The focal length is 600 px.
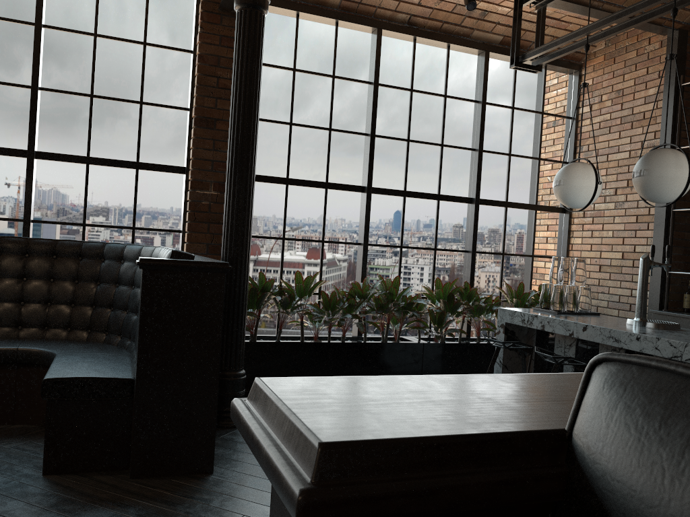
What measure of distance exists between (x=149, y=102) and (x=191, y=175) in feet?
2.40

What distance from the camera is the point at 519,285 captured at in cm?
608

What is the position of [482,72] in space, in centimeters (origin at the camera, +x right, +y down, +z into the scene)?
(144, -194, 623)

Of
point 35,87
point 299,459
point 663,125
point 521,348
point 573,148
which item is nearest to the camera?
point 299,459

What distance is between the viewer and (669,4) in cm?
380

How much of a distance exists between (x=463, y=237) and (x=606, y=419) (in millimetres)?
6058

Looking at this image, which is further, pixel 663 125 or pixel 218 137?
pixel 663 125

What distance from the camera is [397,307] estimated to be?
18.1 ft

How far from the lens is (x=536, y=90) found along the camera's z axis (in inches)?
258

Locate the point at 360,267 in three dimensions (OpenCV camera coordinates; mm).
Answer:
(148, 89, 5837)

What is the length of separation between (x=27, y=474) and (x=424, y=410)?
332 centimetres

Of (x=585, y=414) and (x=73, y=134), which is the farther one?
(x=73, y=134)

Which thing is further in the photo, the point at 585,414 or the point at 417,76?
the point at 417,76

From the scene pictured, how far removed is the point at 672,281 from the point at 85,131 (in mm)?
5401

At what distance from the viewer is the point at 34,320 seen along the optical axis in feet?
14.0

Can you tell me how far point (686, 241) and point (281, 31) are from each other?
14.0 ft

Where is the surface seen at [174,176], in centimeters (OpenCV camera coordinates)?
(-149, -72, 523)

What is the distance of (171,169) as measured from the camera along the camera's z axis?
17.1 feet

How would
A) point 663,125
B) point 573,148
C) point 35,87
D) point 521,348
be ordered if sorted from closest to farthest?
point 521,348, point 35,87, point 663,125, point 573,148

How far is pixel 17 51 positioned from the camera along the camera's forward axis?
4768 mm

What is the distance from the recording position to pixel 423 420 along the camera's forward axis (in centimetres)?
38

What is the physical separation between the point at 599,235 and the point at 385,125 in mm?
2530

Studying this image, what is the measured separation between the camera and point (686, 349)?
3.07 metres
